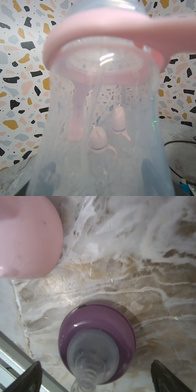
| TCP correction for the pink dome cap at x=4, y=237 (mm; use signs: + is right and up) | -49, 88 |
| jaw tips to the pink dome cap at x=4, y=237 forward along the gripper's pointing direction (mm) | 5 |
